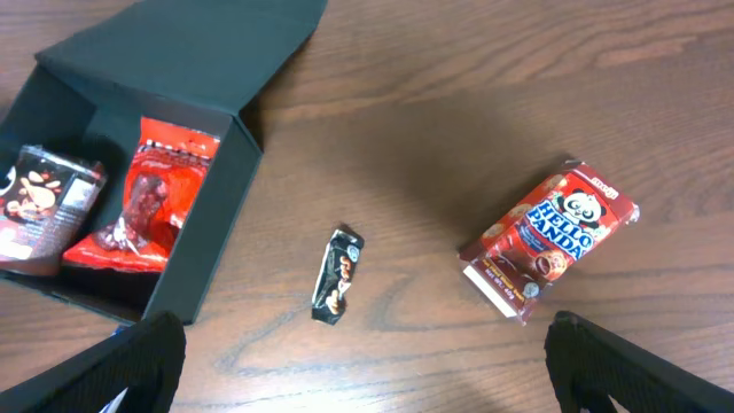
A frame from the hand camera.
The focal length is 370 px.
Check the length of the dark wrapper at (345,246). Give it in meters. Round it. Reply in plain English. The span of the dark wrapper at (345,246) along its longest direction is 0.08 m.
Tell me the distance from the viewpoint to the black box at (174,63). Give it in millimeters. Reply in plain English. The z-distance from the camera to the black box at (174,63) is 334 mm.
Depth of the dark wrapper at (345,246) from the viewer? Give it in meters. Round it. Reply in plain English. The distance from the camera to the dark wrapper at (345,246) is 0.34 m.
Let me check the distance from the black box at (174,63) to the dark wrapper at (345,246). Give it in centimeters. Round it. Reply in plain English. The real-world distance between the black box at (174,63) and the dark wrapper at (345,246) is approximately 23 cm.
